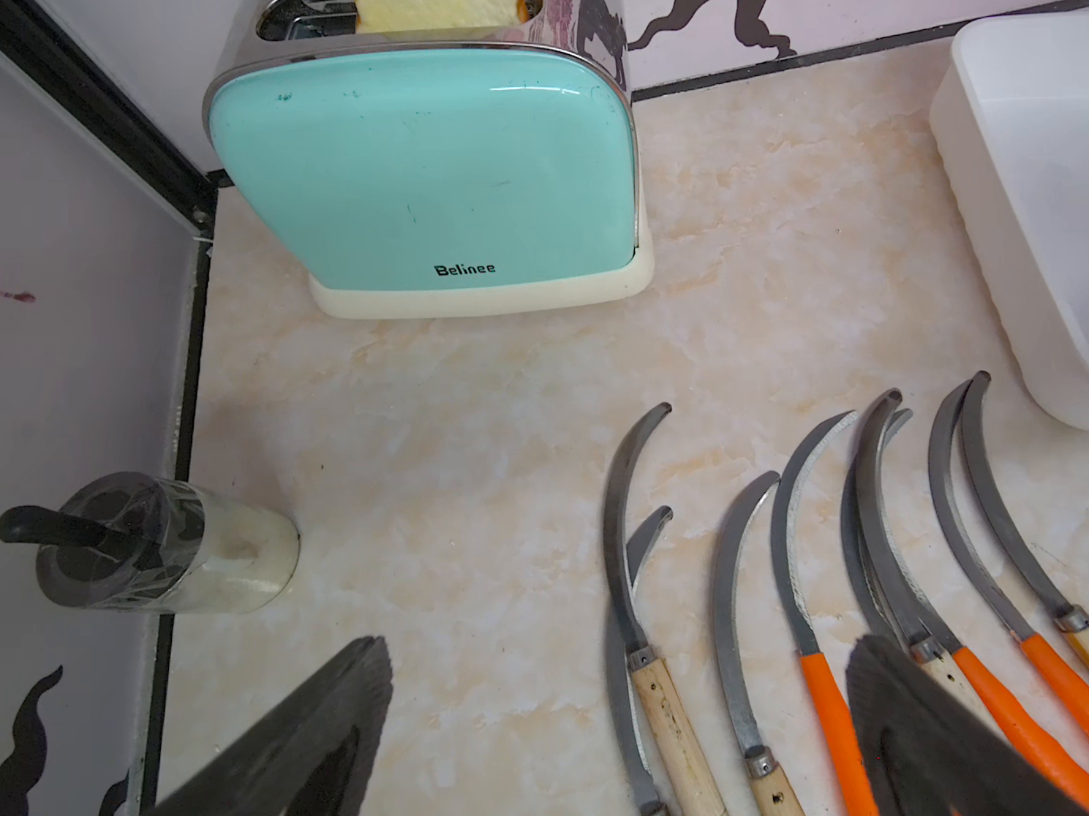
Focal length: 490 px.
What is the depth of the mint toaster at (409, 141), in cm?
26.9
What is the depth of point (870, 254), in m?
0.424
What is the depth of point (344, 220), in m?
0.311
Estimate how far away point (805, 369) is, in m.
0.385
